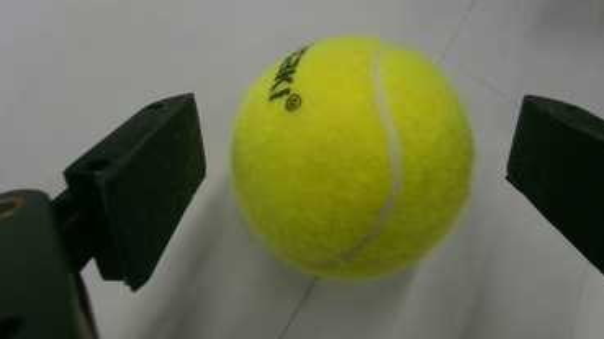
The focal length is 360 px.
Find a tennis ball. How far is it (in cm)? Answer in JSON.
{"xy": [354, 143], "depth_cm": 7.1}
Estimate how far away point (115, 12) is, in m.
0.14
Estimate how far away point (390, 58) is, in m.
0.08
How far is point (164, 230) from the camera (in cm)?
7.8
